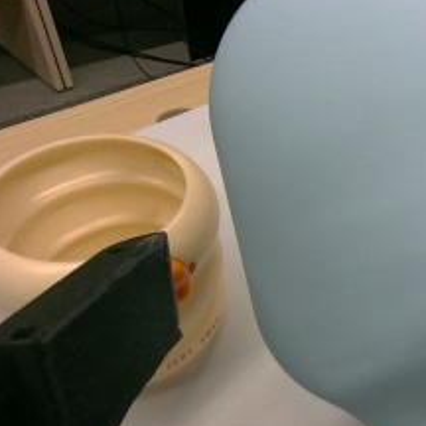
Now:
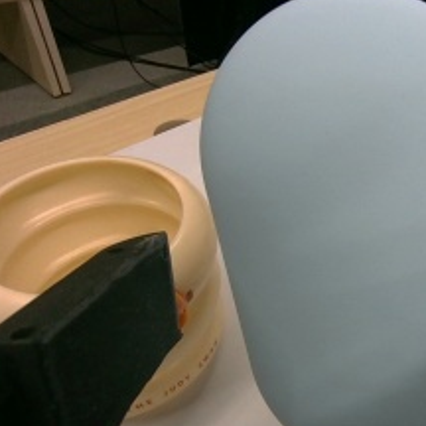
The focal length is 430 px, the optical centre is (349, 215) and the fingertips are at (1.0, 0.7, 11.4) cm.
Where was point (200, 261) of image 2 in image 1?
[202, 235]
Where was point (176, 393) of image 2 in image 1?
[179, 366]
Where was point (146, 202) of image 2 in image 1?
[151, 181]
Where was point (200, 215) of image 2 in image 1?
[203, 192]
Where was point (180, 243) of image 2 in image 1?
[182, 219]
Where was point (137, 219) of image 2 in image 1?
[141, 198]
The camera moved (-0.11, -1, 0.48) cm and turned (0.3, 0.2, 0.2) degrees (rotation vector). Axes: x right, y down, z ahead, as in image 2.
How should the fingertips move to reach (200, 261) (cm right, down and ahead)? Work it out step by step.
Same point in image 1: (202, 235)
Lens distortion: small
Corrected for the turn = (202, 235) rotated by (-0.3, -0.2, -0.2) degrees = (200, 238)
Disparity in y = 238 − 261 = -23 px
Pixels from centre = 238 − 215 = 23 px
Depth = (focal length × move down − pixels from centre × move ahead) / disparity = (430 × (-1) − 23 × 0.48) / (-23) = (-430 − 11.04) / (-23) = -441.04 / (-23) = 19.2 cm
Right of the camera = (x − centre x) × depth / focal length = (200 − 349) × 19.2 / 430 = -6.7 cm
Down from the camera = (y − centre y) × depth / focal length = (261 − 215) × 19.2 / 430 = 2.1 cm
From the fingertips = (right, down, depth) − fingertips = (-6.7, 2.1, 19.2) − (1.0, 0.7, 11.4) = (-7.7, 1.4, 7.8) cm
Would the fingertips close on that exact spot? no
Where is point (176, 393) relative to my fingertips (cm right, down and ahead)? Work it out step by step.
Same point in image 1: (179, 366)
Lens distortion: small
Corrected for the turn = (179, 366) rotated by (-0.3, -0.2, -0.2) degrees = (177, 369)
Disparity in y = 369 − 393 = -24 px
Pixels from centre = 369 − 215 = 154 px
Depth = (focal length × move down − pixels from centre × move ahead) / disparity = (430 × (-1) − 154 × 0.48) / (-24) = (-430 − 73.92) / (-24) = -503.92 / (-24) = 21.0 cm
Right of the camera = (x − centre x) × depth / focal length = (176 − 349) × 21.0 / 430 = -8.4 cm
Down from the camera = (y − centre y) × depth / focal length = (393 − 215) × 21.0 / 430 = 8.7 cm
From the fingertips = (right, down, depth) − fingertips = (-8.4, 8.7, 21.0) − (1.0, 0.7, 11.4) = (-9.4, 8.0, 9.6) cm
Would the fingertips close on that exact spot? no
